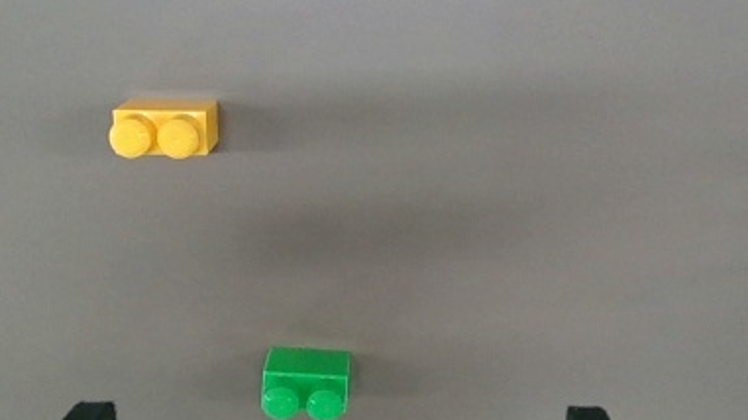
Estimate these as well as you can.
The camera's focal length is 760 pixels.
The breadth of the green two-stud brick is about 6.5 cm.
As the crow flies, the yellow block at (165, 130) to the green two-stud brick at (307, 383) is 21.3 cm.
